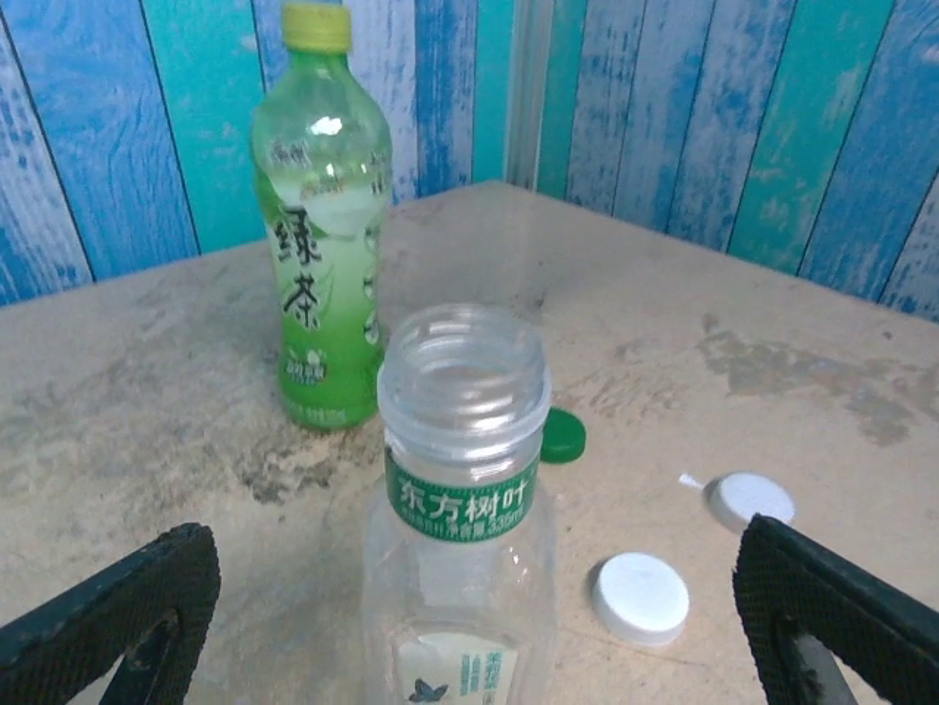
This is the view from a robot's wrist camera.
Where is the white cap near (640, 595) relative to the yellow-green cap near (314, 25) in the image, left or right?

right

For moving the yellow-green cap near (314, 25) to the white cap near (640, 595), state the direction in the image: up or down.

down

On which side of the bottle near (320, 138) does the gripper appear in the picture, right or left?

right

